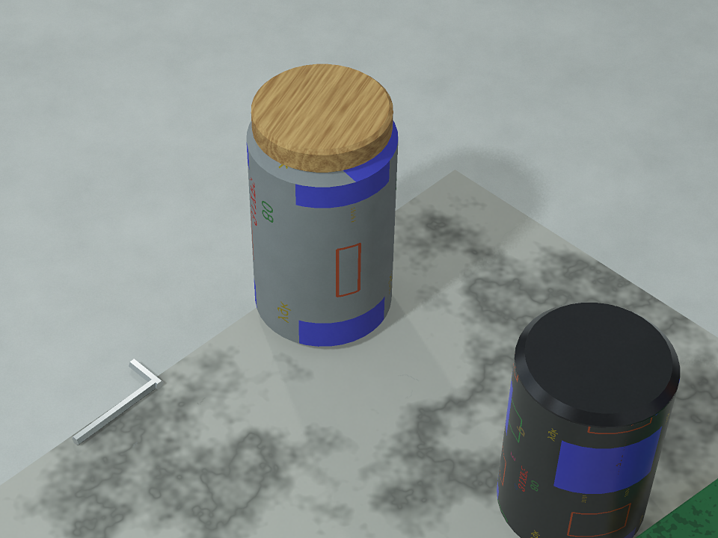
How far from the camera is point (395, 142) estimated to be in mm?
736

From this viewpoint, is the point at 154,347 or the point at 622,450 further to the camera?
the point at 154,347

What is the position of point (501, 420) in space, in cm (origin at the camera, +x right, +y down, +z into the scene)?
(7.5, 7.9, 77.1)

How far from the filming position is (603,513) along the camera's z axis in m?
0.68

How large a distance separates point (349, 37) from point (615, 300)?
28.9 centimetres

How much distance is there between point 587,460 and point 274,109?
22.9cm

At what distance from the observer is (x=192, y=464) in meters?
0.75

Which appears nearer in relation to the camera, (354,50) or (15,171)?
(15,171)

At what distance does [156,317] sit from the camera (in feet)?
2.69

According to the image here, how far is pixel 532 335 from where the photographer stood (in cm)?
66.5

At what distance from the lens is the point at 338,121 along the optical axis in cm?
71.8

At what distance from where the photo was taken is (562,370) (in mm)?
650

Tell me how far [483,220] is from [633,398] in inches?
10.09

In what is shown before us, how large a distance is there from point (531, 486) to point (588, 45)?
16.31 inches

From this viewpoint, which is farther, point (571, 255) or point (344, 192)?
point (571, 255)

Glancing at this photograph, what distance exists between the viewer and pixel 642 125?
0.94 m

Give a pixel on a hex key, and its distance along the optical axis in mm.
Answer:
[123, 404], 768 mm

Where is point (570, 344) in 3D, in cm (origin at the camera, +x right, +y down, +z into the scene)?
(9.5, 3.4, 66.1)
